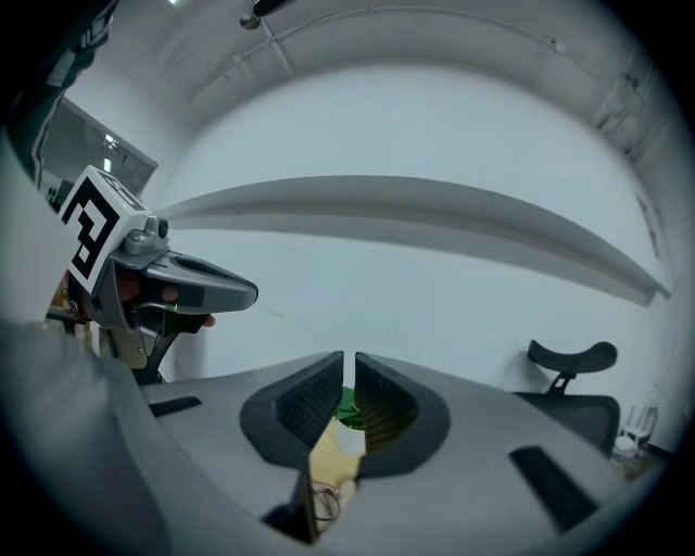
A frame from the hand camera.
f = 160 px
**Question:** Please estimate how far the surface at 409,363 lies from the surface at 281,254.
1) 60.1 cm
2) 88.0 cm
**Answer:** 1) 60.1 cm

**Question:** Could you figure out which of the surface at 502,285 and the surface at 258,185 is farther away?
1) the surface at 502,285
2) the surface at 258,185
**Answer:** 2) the surface at 258,185

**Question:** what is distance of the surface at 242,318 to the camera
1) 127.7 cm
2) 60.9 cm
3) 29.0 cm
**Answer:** 2) 60.9 cm

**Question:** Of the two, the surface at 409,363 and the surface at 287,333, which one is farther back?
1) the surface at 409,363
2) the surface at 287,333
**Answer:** 2) the surface at 287,333

